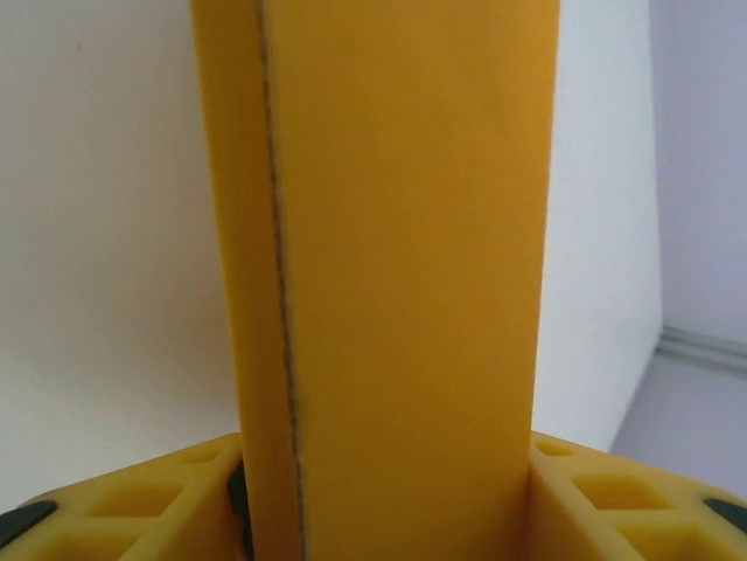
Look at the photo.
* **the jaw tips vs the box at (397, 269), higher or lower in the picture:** lower
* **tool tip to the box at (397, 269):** 5 cm
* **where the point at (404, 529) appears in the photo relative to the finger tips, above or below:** below
